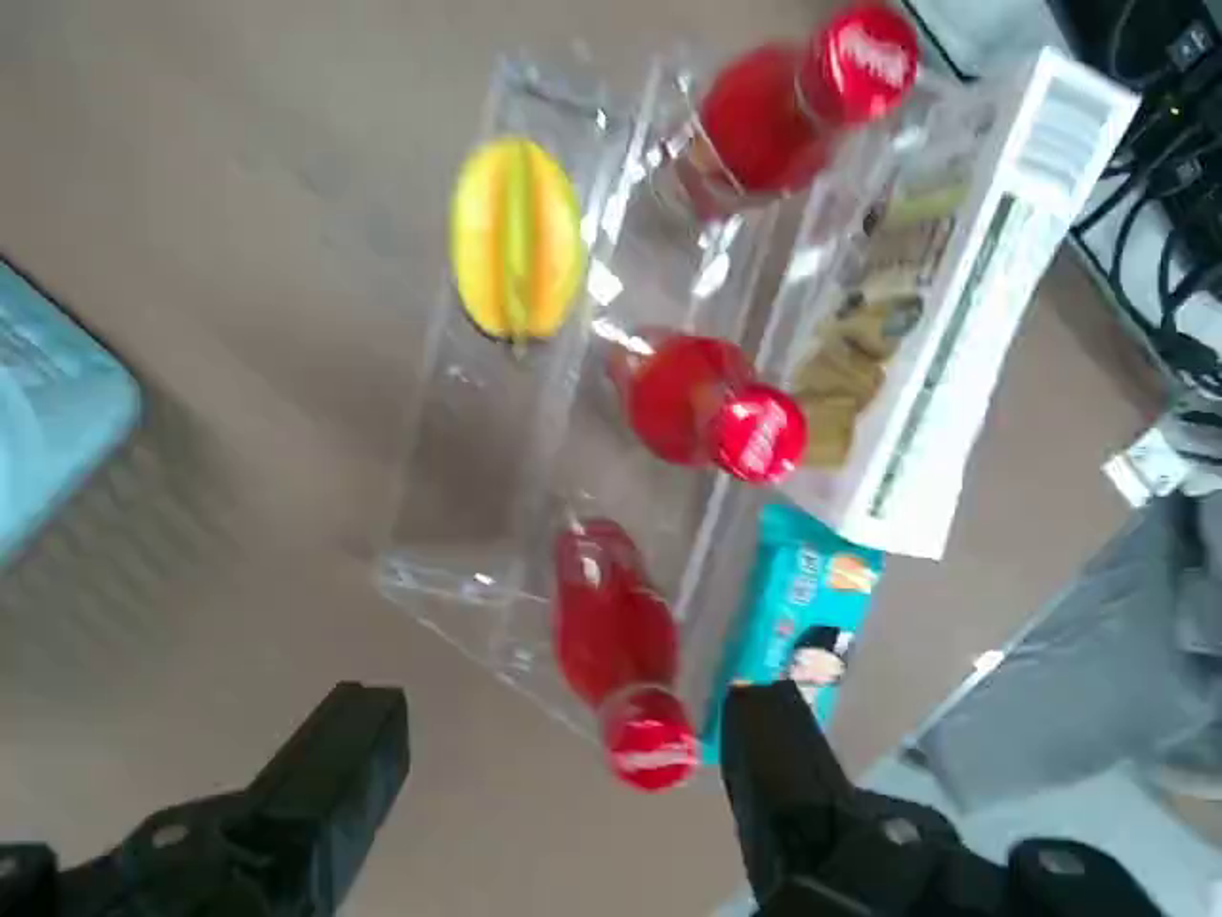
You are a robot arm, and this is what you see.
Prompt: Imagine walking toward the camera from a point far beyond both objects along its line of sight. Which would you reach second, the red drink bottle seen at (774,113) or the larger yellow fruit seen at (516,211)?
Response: the red drink bottle

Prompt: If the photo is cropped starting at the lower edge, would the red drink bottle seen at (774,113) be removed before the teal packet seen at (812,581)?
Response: no

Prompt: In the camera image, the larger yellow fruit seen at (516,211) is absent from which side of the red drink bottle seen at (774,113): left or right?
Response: right

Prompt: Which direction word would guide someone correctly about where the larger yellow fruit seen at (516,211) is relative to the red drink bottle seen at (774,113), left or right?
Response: left

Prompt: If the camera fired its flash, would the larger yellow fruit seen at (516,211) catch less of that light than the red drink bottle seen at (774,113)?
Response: yes

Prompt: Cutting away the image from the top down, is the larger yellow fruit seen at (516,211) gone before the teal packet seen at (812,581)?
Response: yes

